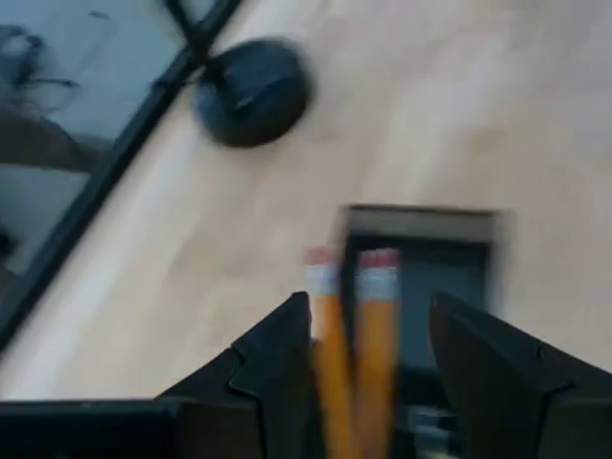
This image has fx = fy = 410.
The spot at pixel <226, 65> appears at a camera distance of 17 inches.
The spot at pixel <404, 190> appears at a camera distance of 13 inches.
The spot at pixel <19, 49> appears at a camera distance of 94 inches.
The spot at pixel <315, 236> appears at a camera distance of 13 inches.
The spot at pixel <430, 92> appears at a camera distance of 15 inches.
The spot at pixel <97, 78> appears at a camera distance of 84 inches.
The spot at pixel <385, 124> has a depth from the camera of 15 inches.
